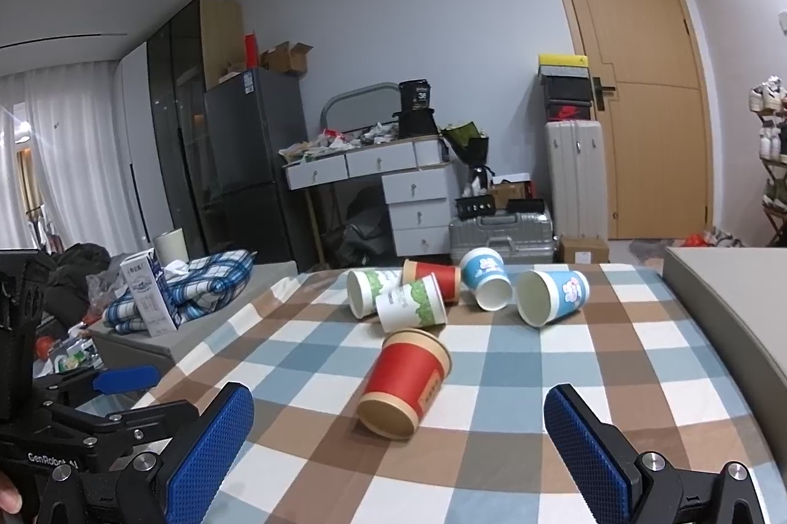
Q: The red cup at (414, 362): how wide, in cm? No need to be exact. Digits only.
A: 6
Q: what's the real distance the blue cup at (546, 296) to the red cup at (414, 362)
Give it in cm. No need to be exact. Digits only.
A: 19
Q: Work out how far the blue cup at (546, 296) is from the camera's viewpoint. Give it in cm. No need to be exact. Digits only.
A: 39
Q: what is distance of the plaid cloth at (216, 278) to the camera
Give it in cm. No need to be exact. Digits only.
A: 50
Q: What's the z-distance of the red cup at (414, 362) from the camera, in cm? No need to be exact. Digits only.
A: 29
